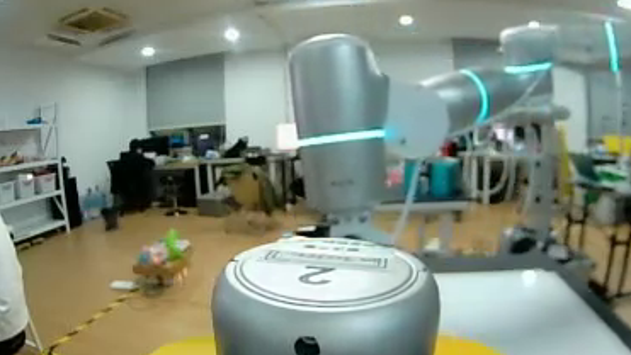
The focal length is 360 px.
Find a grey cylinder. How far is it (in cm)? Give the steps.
Pixel: (341, 85)
Edge pixels: (334, 34), (352, 214)
Size in the image = √((352 - 334)² + (214 - 34)²) = 181 px
Physical size ≈ 19.4 cm
Depth = focal length × physical size / size in the image = 360 × 19.4 / 181 = 38.6 cm
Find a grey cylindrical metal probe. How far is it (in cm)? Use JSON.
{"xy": [325, 323], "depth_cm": 5.9}
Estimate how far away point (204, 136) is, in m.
5.28
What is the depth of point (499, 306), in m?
0.57
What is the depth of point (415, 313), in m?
0.07
